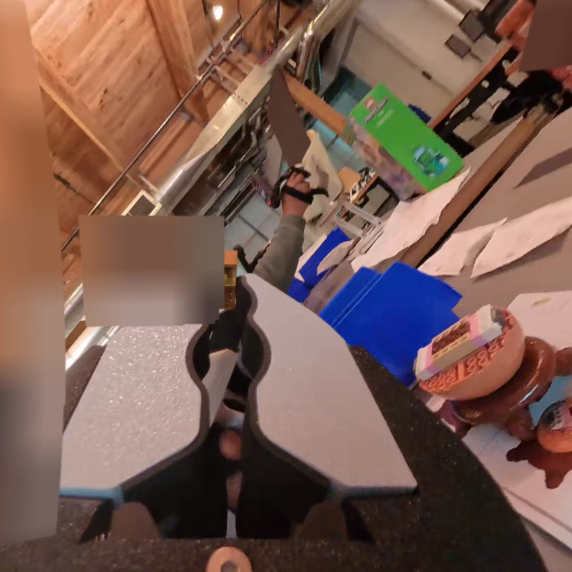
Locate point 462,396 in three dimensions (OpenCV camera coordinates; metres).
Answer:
(0.118, 0.078, 0.273)

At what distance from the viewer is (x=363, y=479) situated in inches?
2.55

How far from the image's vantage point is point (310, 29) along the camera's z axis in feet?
16.145

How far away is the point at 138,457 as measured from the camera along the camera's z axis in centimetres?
6.2

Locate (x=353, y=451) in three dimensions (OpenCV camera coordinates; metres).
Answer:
(0.012, 0.031, 0.070)

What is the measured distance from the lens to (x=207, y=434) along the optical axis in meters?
0.070

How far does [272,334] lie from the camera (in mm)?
97

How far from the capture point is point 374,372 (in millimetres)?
89

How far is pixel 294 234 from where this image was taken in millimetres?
1035

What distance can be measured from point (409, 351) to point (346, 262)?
99.6 cm

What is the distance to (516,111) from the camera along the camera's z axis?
9.008 feet

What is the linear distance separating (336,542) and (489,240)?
0.552 meters

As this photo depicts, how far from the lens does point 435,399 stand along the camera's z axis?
378 millimetres

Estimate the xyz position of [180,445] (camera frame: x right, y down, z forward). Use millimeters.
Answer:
(-20, 30, 66)

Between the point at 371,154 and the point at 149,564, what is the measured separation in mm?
1034
